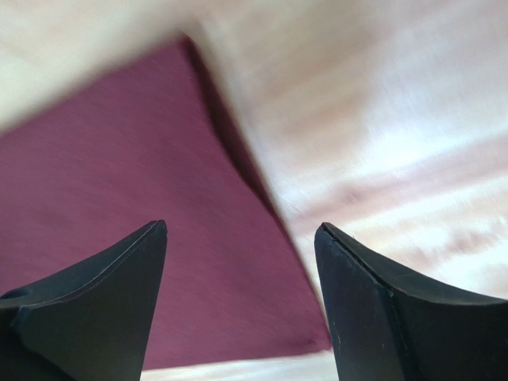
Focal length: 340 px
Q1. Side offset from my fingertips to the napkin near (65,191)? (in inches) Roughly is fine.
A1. Seen from the wrist camera, the napkin near (65,191) is offset from the fingertips by 5 inches left.

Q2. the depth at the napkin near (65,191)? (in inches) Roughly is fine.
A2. From where the picture was taken, the napkin near (65,191) is about 10 inches away.

